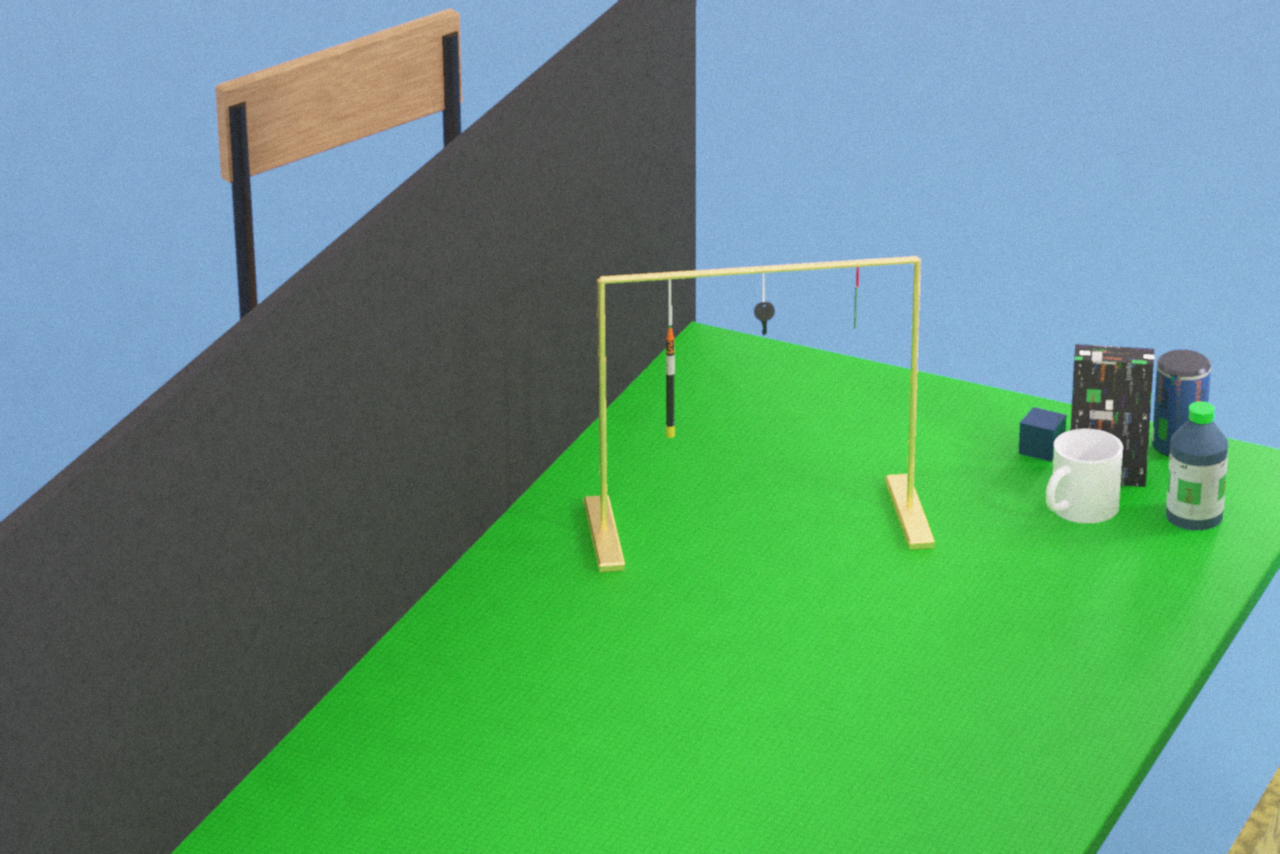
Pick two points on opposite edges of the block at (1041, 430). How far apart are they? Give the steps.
True size ≈ 5.9 cm
Edges: (1036, 457), (1046, 410)
Size in pixels = √((1046 - 1036)² + (457 - 410)²) = 48 px
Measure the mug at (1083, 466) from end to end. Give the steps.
True size ≈ 11.7 cm
Edges: (1081, 522), (1086, 429)
Size in pixels = √((1086 - 1081)² + (522 - 429)²) = 93 px
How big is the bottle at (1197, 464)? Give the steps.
True size ≈ 15.8 cm
Edges: (1193, 530), (1202, 402)
Size in pixels = √((1202 - 1193)² + (530 - 402)²) = 128 px
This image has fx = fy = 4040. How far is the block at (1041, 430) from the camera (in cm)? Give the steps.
Depth = focal length × true size / size in pixels = 4040 × 5.9 / 48 = 496.6 cm
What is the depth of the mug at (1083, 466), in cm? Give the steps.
Depth = focal length × true size / size in pixels = 4040 × 11.7 / 93 = 508.3 cm
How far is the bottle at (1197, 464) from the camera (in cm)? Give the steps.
Depth = focal length × true size / size in pixels = 4040 × 15.8 / 128 = 498.7 cm
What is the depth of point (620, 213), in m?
5.005
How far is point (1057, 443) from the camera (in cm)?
484.9
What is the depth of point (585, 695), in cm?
452.6
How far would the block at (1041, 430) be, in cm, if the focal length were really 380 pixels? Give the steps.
Depth = focal length × true size / size in pixels = 380 × 5.9 / 48 = 46.7 cm
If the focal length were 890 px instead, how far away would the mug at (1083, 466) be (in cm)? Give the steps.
Depth = focal length × true size / size in pixels = 890 × 11.7 / 93 = 112.0 cm
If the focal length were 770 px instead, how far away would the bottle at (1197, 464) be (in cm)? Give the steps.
Depth = focal length × true size / size in pixels = 770 × 15.8 / 128 = 95.0 cm
